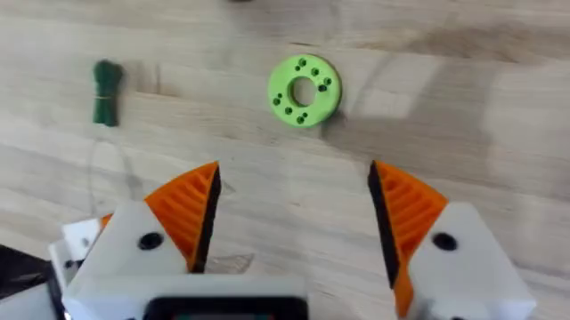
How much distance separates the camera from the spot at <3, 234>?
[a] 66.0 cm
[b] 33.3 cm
a

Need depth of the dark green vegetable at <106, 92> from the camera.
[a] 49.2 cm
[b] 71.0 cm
a

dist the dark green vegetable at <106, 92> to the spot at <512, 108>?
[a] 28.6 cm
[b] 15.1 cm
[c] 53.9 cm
c

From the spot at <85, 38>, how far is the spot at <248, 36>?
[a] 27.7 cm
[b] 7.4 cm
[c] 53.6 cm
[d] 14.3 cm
a

